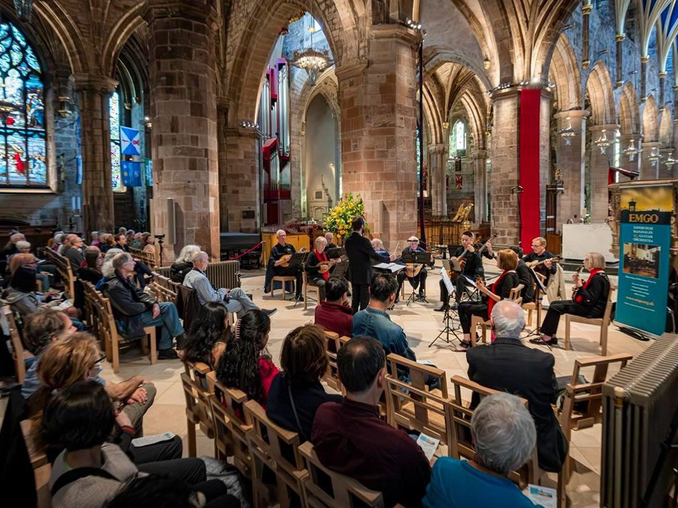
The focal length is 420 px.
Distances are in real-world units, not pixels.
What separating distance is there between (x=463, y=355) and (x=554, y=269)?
2379 mm

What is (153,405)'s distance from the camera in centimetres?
369

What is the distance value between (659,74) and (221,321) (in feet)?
108

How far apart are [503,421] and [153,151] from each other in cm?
782

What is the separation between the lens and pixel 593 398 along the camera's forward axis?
255 cm

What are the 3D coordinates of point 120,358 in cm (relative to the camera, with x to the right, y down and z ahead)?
(-259, 124, 501)

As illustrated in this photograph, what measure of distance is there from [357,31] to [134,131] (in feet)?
32.2

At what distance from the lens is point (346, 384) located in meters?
1.71

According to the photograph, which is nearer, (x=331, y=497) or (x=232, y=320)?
(x=331, y=497)

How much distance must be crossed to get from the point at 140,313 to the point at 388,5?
28.9 feet

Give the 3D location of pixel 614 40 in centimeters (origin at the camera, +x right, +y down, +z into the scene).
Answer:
(1393, -1082, 2133)

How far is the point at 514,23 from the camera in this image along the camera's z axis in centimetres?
1426

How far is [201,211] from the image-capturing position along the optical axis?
7648 millimetres

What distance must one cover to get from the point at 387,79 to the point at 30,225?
14282mm

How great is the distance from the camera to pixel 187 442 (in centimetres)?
314

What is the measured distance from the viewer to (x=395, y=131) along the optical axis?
998 centimetres

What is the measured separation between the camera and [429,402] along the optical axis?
284 cm

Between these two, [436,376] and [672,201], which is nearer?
[436,376]

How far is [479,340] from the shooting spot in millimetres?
5637

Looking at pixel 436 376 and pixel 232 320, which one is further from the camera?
pixel 232 320

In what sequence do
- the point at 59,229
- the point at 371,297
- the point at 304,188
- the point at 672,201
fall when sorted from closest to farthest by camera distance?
the point at 371,297, the point at 672,201, the point at 59,229, the point at 304,188

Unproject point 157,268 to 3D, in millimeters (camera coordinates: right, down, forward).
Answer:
(-3360, 263, 7805)

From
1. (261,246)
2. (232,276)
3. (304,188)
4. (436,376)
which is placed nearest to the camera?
(436,376)
